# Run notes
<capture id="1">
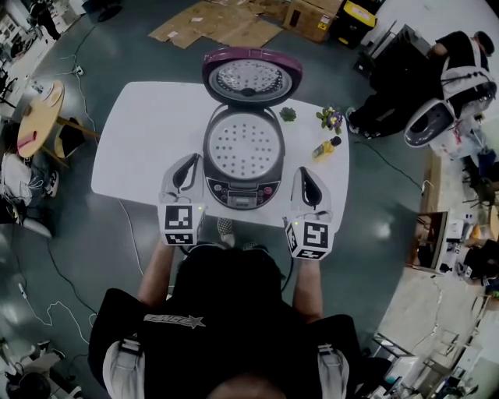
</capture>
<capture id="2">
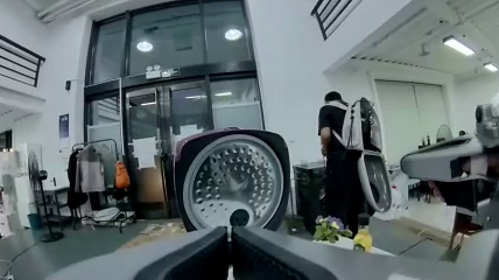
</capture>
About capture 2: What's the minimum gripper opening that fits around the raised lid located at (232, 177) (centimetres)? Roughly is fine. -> About 17 centimeters
